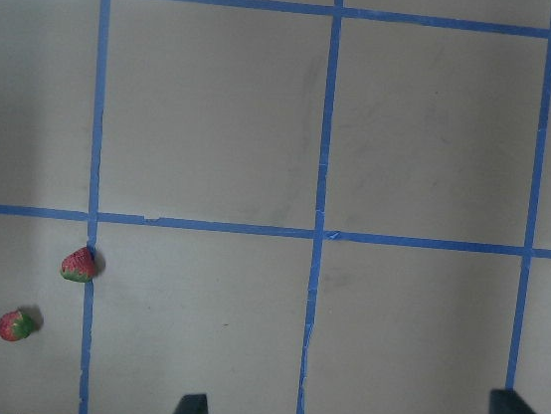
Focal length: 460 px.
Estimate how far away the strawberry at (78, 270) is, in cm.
46.0
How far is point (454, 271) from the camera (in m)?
0.516
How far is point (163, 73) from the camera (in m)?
0.484
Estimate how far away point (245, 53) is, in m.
0.486
